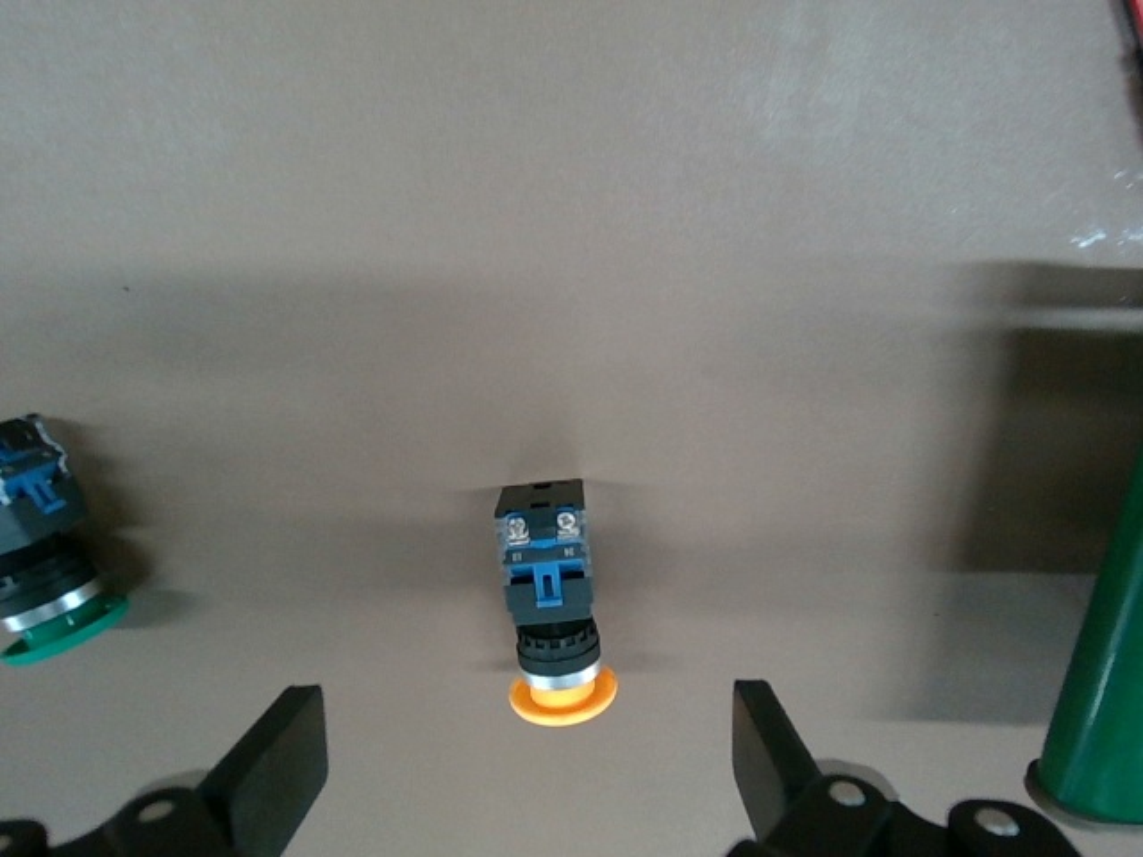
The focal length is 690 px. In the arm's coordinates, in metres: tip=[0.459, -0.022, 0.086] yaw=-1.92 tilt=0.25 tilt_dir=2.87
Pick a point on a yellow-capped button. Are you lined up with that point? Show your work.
Yellow-capped button: at (549, 604)
Going straight down, the gripper lands at: (541, 565)
Offset right in the image ≈ 0.003 m
Offset up in the image ≈ -0.013 m
Image right, in the arm's axes = (cos(yaw), sin(yaw)) = (cos(-1.92), sin(-1.92)) = (-0.342, -0.940)
Image up, in the arm's axes = (-sin(yaw), cos(yaw)) = (0.940, -0.342)
Move = offset right * image right + offset up * image up = 0.003 * (-0.342, -0.940) + (-0.013) * (0.940, -0.342) = (-0.013, 0.002) m
Target = tip + move = (0.459, -0.022) + (-0.013, 0.002) = (0.446, -0.020) m
Distance to move = sqrt((-0.013)^2 + 0.002^2) = 0.013 m
Lined up (within 0.02 m)? 0.013 < 0.02, so yes
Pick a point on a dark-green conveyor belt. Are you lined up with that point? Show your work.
Dark-green conveyor belt: at (1093, 715)
Going straight down, the gripper lands at: (541, 565)
Offset right in the image ≈ 0.170 m
Offset up in the image ≈ -0.041 m
Image right, in the arm's axes = (cos(yaw), sin(yaw)) = (cos(-1.92), sin(-1.92)) = (-0.342, -0.940)
Image up, in the arm's axes = (-sin(yaw), cos(yaw)) = (0.940, -0.342)
Move = offset right * image right + offset up * image up = 0.170 * (-0.342, -0.940) + (-0.041) * (0.940, -0.342) = (-0.097, -0.146) m
Target = tip + move = (0.459, -0.022) + (-0.097, -0.146) = (0.362, -0.168) m
Distance to move = sqrt((-0.097)^2 + (-0.146)^2) = 0.175 m
Lined up (within 0.02 m)? 0.175 >= 0.02, so no
